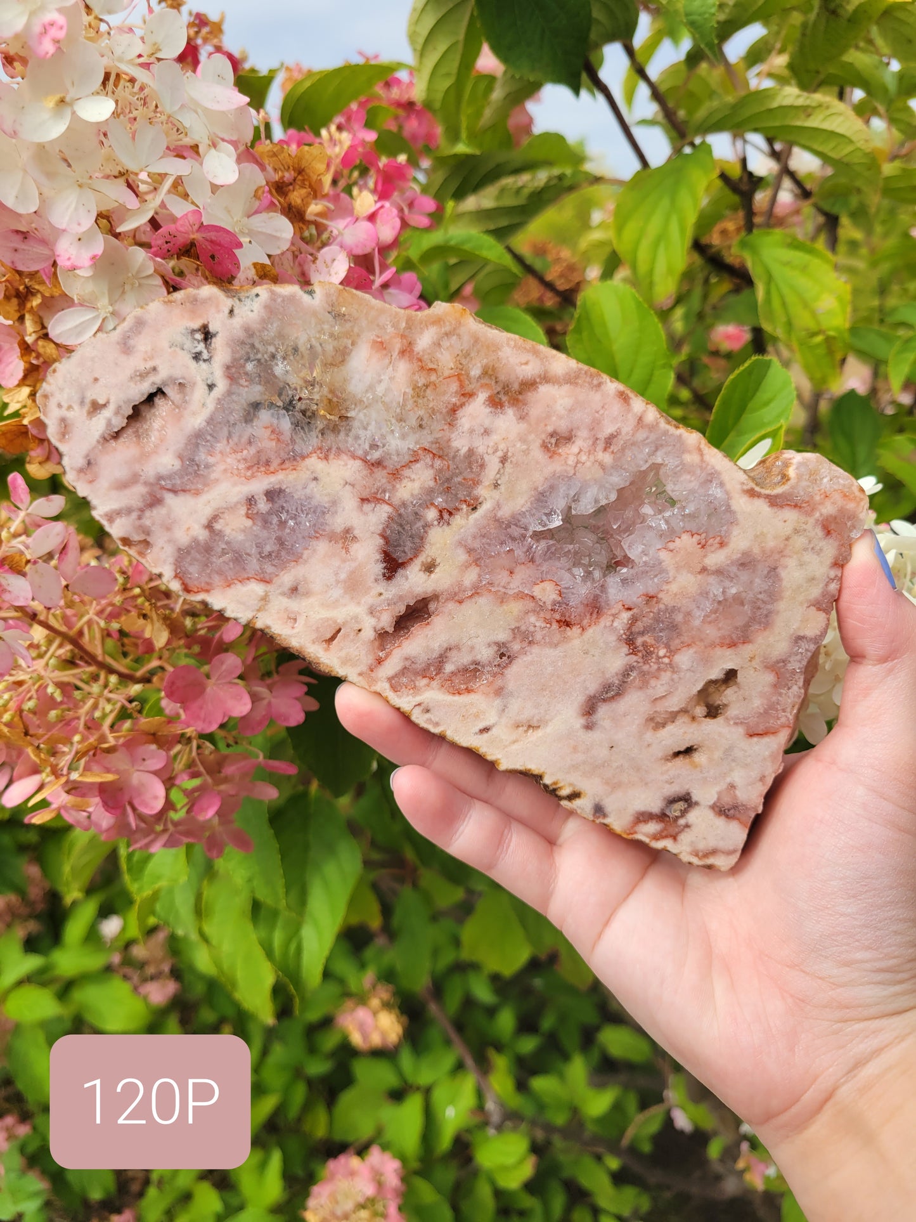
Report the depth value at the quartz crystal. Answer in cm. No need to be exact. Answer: 27 cm
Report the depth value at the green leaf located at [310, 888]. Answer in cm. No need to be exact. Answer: 33 cm
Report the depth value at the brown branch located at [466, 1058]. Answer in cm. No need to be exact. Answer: 51 cm
